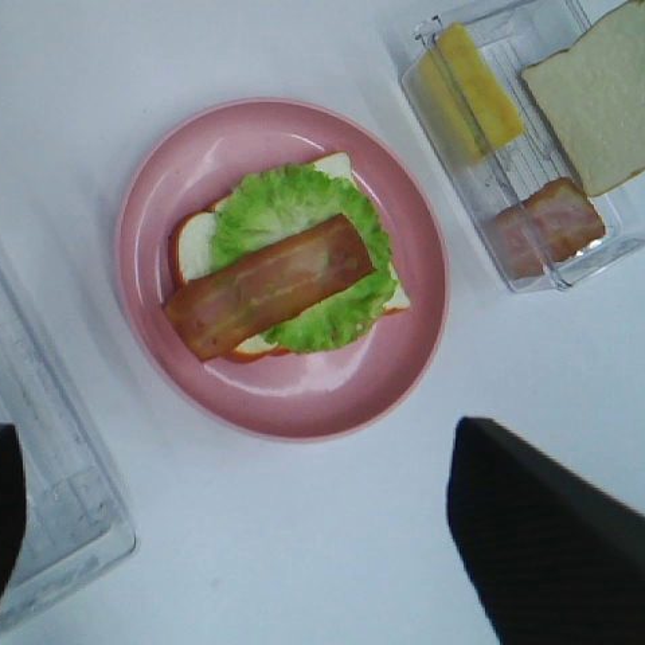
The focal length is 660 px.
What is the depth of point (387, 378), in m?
0.408
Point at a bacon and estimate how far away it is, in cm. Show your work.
Pixel: (225, 308)
Edges: (178, 332), (359, 236)
Size in the image = √((359 - 178)² + (332 - 236)²) = 205 px
True size ≈ 12.2 cm
Distance = focal length · true size / size in the image = 660 · 12.2 / 205 = 39.3 cm
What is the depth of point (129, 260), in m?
0.378
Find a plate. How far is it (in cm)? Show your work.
Pixel: (328, 393)
Edges: (186, 121), (377, 415)
Size in the image = √((377 - 186)² + (415 - 121)²) = 351 px
True size ≈ 20.6 cm
Distance = focal length · true size / size in the image = 660 · 20.6 / 351 = 38.7 cm
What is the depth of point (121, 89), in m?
0.411
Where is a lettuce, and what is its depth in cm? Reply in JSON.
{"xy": [278, 202], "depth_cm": 39.6}
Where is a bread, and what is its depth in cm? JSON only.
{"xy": [601, 93], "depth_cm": 45.5}
